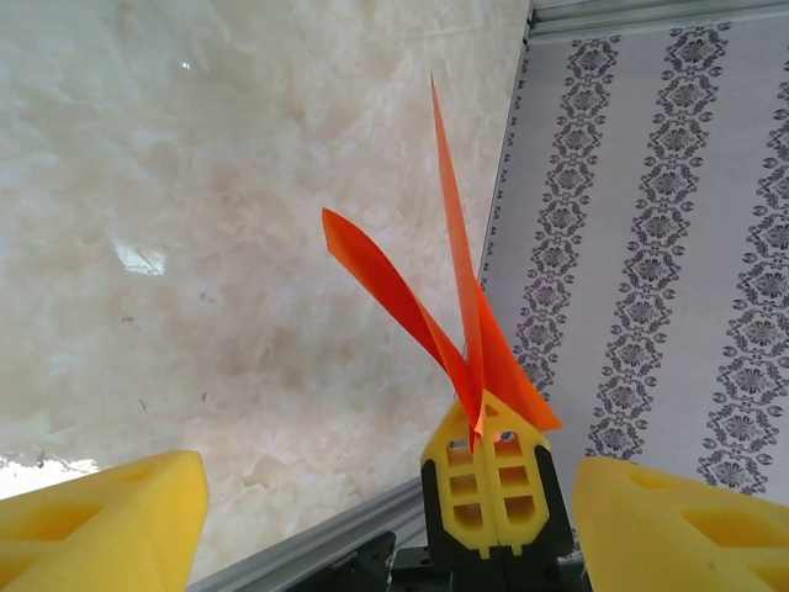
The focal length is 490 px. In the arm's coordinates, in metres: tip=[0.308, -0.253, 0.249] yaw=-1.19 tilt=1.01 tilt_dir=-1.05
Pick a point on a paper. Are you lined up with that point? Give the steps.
Paper: at (483, 333)
Where the gripper would land if lowered straight down: left of the image
Error right in the image ≈ 0.110 m
Error up in the image ≈ -0.014 m
Image right, in the arm's axes = (cos(yaw), sin(yaw)) = (cos(-1.19), sin(-1.19)) = (0.372, -0.928)
Image up, in the arm's axes = (-sin(yaw), cos(yaw)) = (0.928, 0.372)
Move = error right × image right + error up × image up = 0.110 × (0.372, -0.928) + (-0.014) × (0.928, 0.372) = (0.028, -0.107) m
Goal = tip + move = (0.308, -0.253) + (0.028, -0.107) = (0.336, -0.360) m
Length of the move = √(0.028² + (-0.107)²) = 0.111 m
Lined up (within 0.02 m)? 0.111 ≥ 0.02, so no
